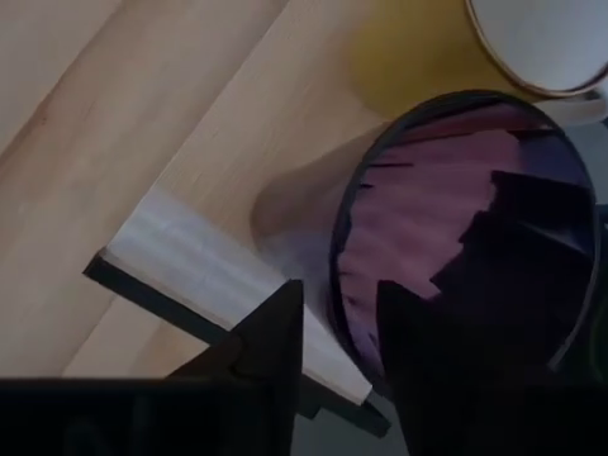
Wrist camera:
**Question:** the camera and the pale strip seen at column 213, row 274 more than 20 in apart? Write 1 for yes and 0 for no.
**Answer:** 0

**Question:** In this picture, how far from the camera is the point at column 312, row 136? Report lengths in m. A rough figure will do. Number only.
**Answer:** 0.26

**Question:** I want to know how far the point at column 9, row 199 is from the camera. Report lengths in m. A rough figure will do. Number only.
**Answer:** 0.33

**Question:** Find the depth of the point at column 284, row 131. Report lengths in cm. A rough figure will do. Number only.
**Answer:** 26

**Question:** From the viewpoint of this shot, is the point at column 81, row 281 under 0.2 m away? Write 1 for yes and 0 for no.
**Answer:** 0

